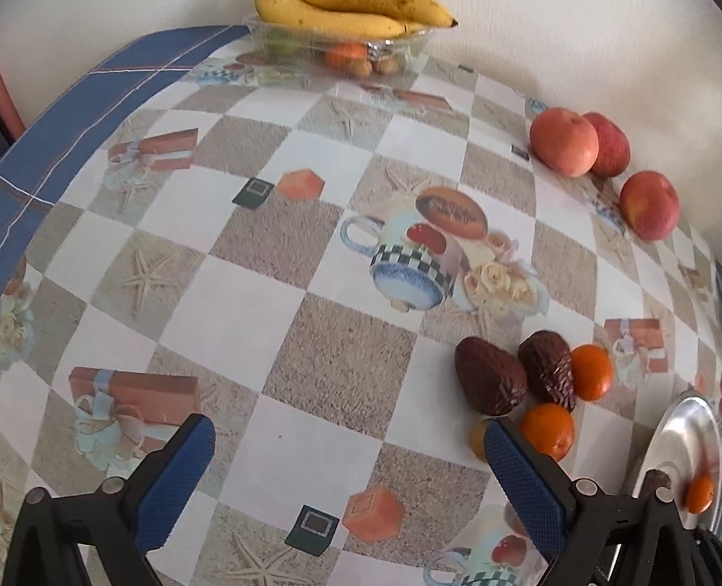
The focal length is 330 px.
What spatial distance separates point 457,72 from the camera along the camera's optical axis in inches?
12.30

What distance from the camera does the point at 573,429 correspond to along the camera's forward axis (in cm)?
13.2

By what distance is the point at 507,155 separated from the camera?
0.243m

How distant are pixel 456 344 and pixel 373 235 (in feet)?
0.258

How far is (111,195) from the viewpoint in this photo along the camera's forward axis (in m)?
0.180

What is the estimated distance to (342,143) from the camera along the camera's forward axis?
21.8 centimetres

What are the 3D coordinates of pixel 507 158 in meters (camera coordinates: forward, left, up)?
(0.240, -0.125, 0.116)

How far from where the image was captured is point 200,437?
0.086m

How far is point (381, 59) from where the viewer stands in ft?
0.843

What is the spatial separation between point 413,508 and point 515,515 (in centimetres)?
6.3

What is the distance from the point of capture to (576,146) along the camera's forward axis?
21.7cm

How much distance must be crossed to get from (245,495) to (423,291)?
0.142m

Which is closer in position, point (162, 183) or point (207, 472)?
point (207, 472)

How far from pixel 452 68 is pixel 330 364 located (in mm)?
374

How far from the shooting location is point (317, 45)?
0.830ft

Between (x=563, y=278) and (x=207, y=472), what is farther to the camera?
(x=563, y=278)

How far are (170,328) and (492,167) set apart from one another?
251 mm

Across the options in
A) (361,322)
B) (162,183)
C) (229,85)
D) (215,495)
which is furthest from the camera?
(229,85)

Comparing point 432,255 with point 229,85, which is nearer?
point 432,255

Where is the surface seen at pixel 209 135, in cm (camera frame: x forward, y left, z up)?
(21.0, 11.5, 12.5)

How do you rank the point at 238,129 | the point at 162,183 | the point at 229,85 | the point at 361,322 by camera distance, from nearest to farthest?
1. the point at 361,322
2. the point at 162,183
3. the point at 238,129
4. the point at 229,85

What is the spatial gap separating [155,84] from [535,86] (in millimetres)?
447

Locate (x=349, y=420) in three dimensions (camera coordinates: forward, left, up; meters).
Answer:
(0.146, 0.005, -0.061)
